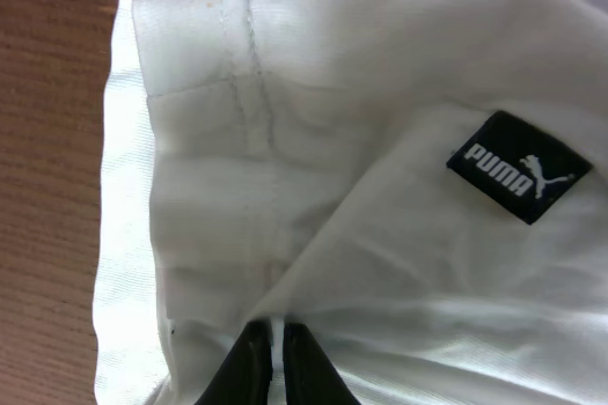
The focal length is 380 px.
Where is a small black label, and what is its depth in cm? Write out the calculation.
Pixel: (518, 163)
Edges: (475, 133), (561, 195)
Span in pixels = √((561 − 475)² + (195 − 133)²) = 106 px
Physical span ≈ 2.2 cm
Distance = focal length × physical span / span in pixels = 380 × 2.2 / 106 = 7.9 cm
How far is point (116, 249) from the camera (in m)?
0.10
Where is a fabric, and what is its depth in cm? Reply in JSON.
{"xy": [471, 310], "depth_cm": 8.7}
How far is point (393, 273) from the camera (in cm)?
8.7
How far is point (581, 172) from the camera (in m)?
0.08
